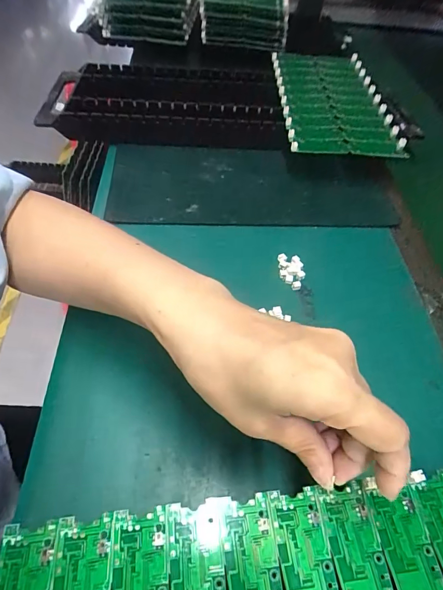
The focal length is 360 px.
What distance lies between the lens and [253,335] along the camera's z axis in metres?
0.17

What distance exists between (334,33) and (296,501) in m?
1.00

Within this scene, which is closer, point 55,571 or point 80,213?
point 55,571

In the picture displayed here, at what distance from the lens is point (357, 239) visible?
363 mm

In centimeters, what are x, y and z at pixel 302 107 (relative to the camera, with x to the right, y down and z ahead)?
(10.1, -23.4, 45.1)

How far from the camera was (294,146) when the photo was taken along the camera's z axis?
1.275 feet

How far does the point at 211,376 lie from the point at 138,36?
2.002ft

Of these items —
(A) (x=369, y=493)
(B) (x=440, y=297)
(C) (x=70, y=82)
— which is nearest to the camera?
(A) (x=369, y=493)

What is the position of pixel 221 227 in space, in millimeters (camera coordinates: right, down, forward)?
(0, -68, 365)

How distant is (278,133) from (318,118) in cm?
5.6

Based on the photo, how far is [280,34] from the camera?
581 millimetres

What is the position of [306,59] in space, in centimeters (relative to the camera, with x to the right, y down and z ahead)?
(12.9, -35.6, 54.8)

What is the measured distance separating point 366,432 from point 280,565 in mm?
83

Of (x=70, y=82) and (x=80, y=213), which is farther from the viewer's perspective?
(x=70, y=82)

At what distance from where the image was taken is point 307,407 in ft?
0.48

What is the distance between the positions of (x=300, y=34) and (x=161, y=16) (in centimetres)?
46.8

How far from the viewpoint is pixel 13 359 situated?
1.00 meters

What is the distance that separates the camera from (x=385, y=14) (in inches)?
32.79

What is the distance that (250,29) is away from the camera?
571mm

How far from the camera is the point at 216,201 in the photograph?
382 millimetres

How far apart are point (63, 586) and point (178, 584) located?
0.170 ft

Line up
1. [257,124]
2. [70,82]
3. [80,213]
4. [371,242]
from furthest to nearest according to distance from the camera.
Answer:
1. [70,82]
2. [257,124]
3. [371,242]
4. [80,213]

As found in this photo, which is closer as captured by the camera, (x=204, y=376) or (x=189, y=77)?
(x=204, y=376)
